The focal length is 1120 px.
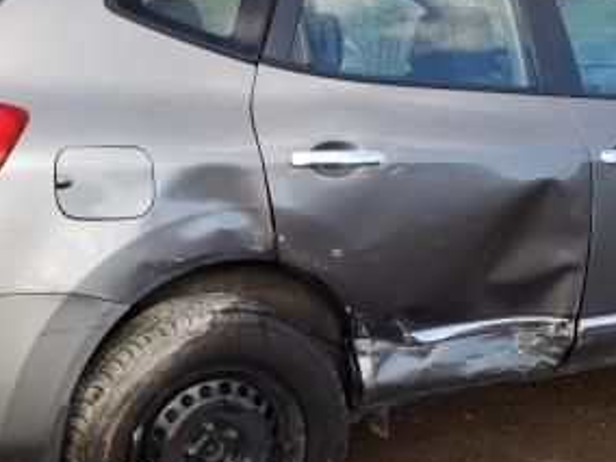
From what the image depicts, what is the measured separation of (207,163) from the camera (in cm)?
284

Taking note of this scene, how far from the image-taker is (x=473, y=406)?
4.27m

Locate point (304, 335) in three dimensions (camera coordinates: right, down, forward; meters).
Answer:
(-0.01, 0.28, 3.01)

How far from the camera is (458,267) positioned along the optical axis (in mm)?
3227

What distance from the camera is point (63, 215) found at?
105 inches

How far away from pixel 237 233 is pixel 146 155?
31cm

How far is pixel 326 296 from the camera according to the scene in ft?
10.2

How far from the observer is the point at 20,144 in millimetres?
2650

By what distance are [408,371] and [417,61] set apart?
0.91 metres

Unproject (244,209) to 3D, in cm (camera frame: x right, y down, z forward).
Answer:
(-16, -6, 288)

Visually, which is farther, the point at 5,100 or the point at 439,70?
the point at 439,70

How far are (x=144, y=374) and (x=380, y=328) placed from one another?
72 centimetres

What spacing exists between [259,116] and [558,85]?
1.06 metres

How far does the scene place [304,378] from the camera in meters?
3.01

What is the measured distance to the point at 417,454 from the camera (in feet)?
12.5

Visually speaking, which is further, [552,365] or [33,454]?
[552,365]

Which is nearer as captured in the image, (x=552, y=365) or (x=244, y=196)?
(x=244, y=196)

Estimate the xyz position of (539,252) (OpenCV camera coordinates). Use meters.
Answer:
(0.70, 0.07, 3.36)

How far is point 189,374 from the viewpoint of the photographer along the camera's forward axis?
286 centimetres

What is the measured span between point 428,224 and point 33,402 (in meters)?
1.17

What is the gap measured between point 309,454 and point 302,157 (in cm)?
82
